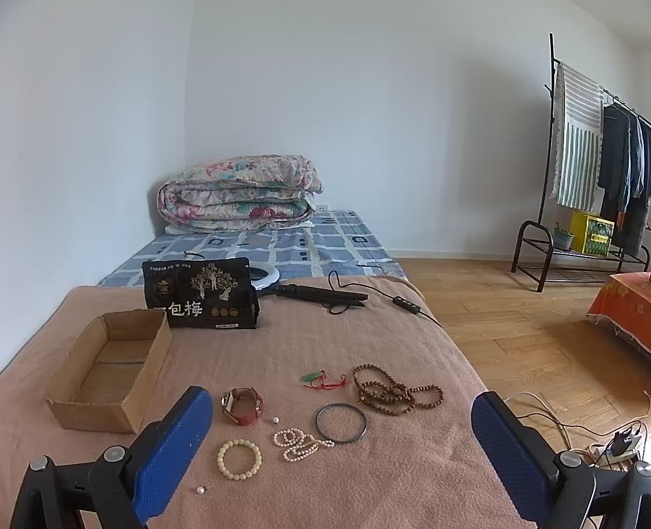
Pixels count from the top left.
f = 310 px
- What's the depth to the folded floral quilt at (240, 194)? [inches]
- 52.6 inches
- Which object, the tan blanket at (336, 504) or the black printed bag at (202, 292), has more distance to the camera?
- The black printed bag
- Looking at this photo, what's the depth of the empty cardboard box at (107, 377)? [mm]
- 427 millimetres
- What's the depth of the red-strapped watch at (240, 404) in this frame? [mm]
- 411 millimetres
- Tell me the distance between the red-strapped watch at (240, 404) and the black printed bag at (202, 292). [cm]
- 25.9 centimetres
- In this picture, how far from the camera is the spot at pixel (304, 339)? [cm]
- 57.8 centimetres
